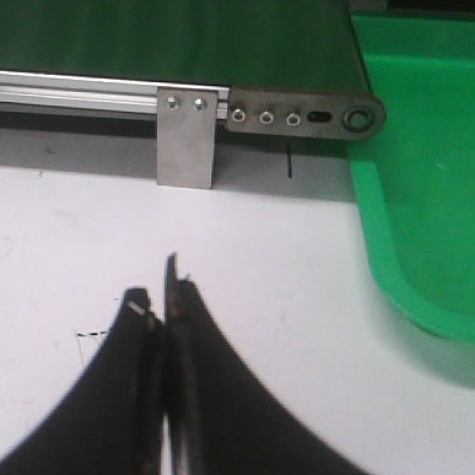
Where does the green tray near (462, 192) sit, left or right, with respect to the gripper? right
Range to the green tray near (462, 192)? 14.2 inches
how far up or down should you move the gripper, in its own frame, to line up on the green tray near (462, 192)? down by 2.8 inches
